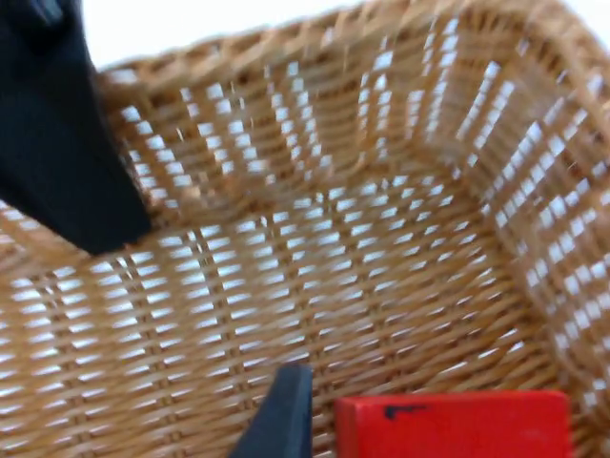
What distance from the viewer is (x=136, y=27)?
1.264 ft

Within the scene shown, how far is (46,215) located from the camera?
6.99 inches

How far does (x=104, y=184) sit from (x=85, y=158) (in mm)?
12

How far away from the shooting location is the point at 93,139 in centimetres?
16.2

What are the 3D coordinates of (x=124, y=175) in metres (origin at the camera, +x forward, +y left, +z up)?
(0.177, 0.054, 0.021)

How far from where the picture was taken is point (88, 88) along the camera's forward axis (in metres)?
0.149

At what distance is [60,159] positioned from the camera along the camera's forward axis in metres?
0.164

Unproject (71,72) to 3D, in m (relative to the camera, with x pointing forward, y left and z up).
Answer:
(0.143, 0.056, 0.042)

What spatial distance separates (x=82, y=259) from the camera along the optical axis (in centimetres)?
25.3

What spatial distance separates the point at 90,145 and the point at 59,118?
13mm

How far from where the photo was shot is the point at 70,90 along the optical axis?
146 mm

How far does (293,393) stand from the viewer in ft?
0.322

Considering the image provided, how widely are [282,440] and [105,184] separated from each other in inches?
4.71

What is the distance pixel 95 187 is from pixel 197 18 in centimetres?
25.5

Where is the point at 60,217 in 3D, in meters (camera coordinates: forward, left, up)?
(0.180, 0.075, 0.009)

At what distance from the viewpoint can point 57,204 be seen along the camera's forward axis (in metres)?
0.176
